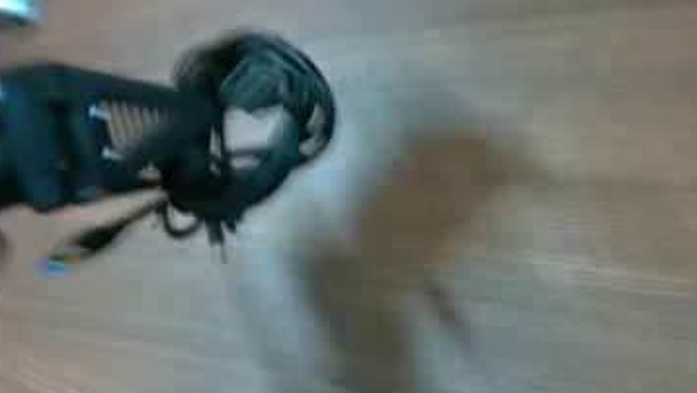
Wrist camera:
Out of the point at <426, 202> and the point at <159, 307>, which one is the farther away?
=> The point at <159, 307> is the more distant one.
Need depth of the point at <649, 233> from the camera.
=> Around 29.9 cm.
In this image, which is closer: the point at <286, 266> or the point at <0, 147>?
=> The point at <0, 147> is nearer.
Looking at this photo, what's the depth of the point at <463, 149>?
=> Its depth is about 37.2 cm.
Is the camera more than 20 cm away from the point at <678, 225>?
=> Yes
